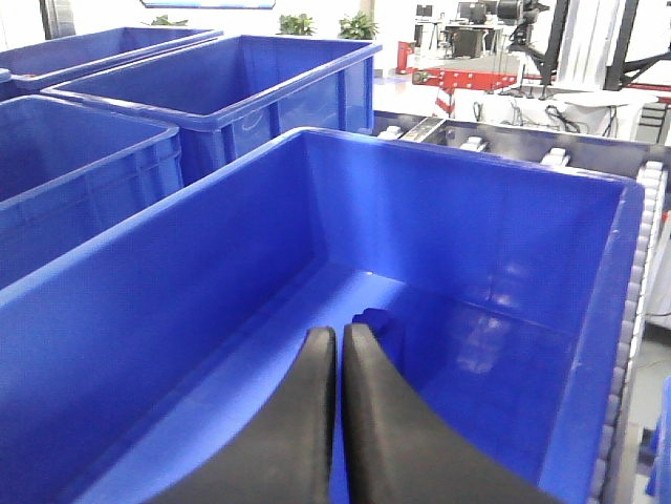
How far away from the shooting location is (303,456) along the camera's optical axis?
71mm

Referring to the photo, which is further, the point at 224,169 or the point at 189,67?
the point at 189,67

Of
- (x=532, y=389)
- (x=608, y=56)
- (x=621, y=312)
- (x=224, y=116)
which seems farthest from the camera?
(x=608, y=56)

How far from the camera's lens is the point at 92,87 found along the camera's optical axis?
33.33 inches

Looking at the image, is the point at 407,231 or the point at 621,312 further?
the point at 407,231

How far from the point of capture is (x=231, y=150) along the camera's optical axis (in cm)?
68.0

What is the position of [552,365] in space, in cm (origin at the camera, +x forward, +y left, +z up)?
(48.9, -20.0, -12.3)

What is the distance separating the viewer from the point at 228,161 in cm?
68.4

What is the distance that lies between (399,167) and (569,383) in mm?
312

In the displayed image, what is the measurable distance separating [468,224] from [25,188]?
26.10 inches

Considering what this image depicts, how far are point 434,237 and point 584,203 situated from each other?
15.1 cm

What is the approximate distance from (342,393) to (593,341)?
0.23 meters

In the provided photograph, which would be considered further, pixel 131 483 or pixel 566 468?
pixel 131 483

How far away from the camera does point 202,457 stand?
418 millimetres

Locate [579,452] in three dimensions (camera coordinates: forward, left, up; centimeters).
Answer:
(23.1, -10.6, -9.6)

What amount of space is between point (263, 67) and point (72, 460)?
0.87m

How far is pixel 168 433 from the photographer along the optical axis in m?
0.44

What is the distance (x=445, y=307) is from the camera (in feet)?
1.86

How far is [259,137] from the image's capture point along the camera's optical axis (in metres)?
0.72

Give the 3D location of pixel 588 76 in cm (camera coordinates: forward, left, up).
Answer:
(197.0, -94.3, 59.5)

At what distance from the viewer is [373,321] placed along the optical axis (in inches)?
16.92

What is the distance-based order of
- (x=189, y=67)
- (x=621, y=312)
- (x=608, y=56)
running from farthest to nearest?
(x=608, y=56), (x=189, y=67), (x=621, y=312)
